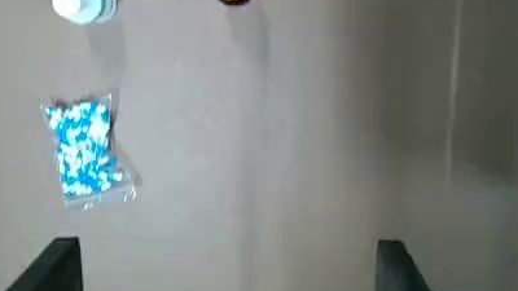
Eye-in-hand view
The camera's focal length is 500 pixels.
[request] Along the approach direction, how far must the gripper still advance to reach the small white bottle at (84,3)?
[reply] 382 mm
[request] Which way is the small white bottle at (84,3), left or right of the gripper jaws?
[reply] left
